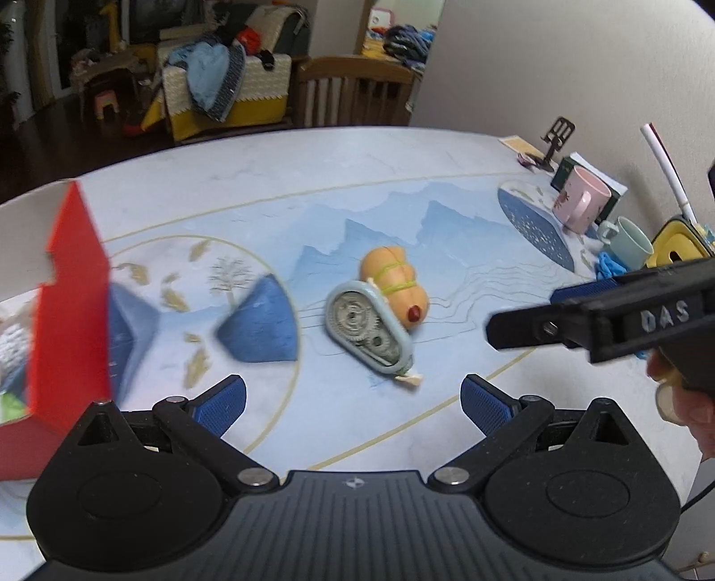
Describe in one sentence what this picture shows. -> A black gripper reaches over a table with a blue mountain-patterned covering, where a grey-blue oval item and a small orange-brown object lie near the middle, with a red box on the left and cups on the right.
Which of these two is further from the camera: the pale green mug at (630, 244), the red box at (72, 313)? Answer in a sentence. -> The pale green mug lies farther out.
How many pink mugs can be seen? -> There is one pink mug.
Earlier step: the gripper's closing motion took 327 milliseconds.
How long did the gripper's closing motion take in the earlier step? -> It took 327 milliseconds.
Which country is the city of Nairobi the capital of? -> Nairobi is the capital of Kenya.
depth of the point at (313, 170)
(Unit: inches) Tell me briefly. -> Close to 17.1 inches.
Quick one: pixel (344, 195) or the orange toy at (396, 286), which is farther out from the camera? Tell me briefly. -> Pixel (344, 195).
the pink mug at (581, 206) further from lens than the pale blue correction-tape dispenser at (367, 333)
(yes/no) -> Yes.
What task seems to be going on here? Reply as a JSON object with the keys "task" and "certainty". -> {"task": "picking up or moving small items on a table with a gripper", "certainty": "medium"}
